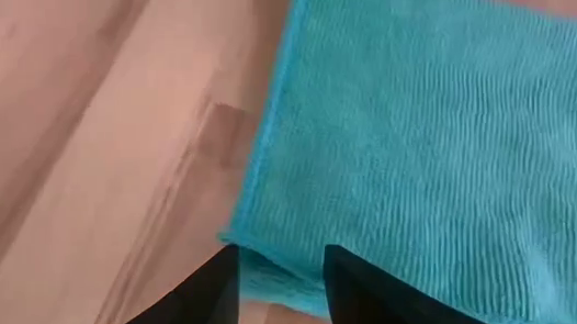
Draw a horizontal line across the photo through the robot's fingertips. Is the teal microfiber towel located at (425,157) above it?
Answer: Yes.
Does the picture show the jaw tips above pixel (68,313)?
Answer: Yes.
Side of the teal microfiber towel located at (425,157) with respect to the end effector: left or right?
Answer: Right.
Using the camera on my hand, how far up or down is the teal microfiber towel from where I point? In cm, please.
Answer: 2.3cm up.
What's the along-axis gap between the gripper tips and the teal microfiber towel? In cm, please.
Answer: Around 3.7cm.
